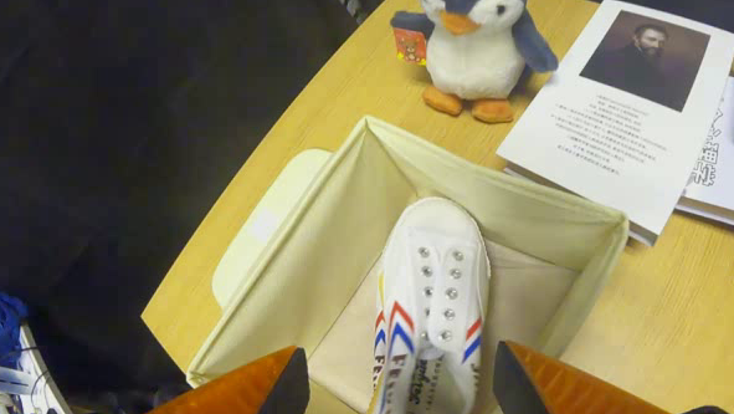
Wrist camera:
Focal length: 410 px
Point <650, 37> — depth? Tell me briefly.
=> Seen from the camera, point <650, 37> lies at a depth of 12.8 in.
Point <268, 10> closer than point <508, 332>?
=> No.
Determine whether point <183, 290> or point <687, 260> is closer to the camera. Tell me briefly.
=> Between point <183, 290> and point <687, 260>, the one that comes first in depth is point <687, 260>.
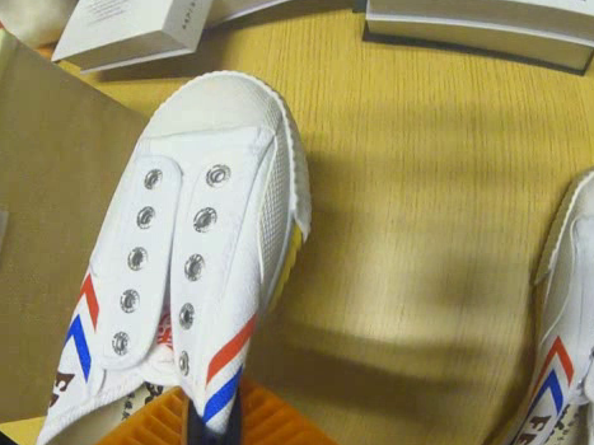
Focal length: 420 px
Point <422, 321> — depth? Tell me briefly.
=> Seen from the camera, point <422, 321> lies at a depth of 9.6 in.
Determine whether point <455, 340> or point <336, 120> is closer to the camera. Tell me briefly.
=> Between point <455, 340> and point <336, 120>, the one that comes first in depth is point <455, 340>.
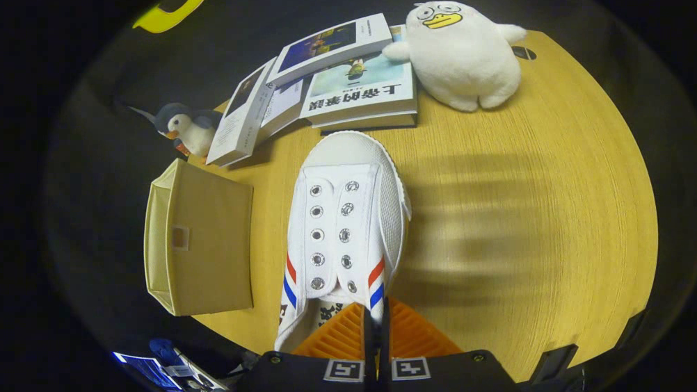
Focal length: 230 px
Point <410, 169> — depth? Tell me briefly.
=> Seen from the camera, point <410, 169> lies at a depth of 11.8 in.
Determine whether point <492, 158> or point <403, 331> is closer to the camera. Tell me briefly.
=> Between point <492, 158> and point <403, 331>, the one that comes first in depth is point <403, 331>.
